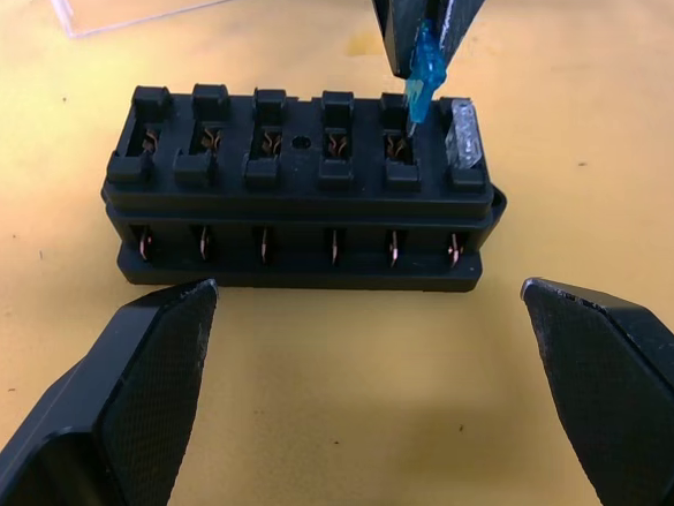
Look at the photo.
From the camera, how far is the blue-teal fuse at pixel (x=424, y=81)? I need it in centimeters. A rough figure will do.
about 9 centimeters

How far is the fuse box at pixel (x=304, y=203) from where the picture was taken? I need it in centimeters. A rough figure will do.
about 10 centimeters

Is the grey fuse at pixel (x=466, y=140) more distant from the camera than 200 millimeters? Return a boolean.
false

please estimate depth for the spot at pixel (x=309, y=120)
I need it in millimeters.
about 115 millimeters

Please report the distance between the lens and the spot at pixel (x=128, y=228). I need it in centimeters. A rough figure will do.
about 11 centimeters

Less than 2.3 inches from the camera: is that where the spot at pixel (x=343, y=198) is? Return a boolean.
false

